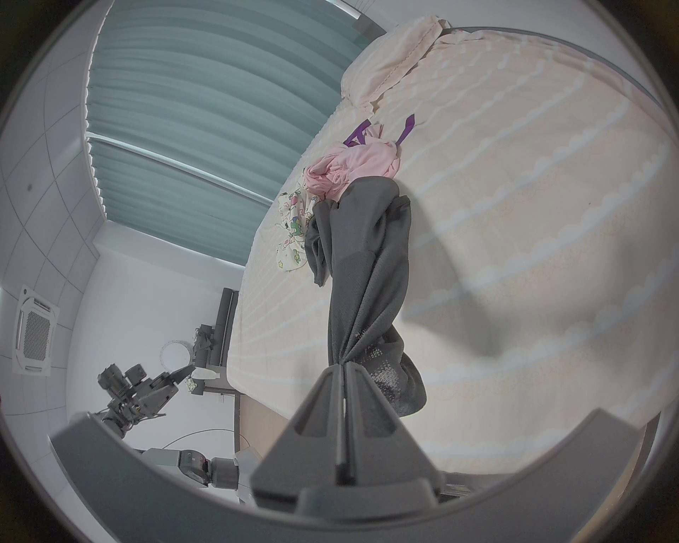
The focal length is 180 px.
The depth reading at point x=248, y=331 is 34.3 in.
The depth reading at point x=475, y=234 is 6.5 in.
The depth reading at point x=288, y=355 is 17.2 in.
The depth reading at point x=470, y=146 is 7.3 in.
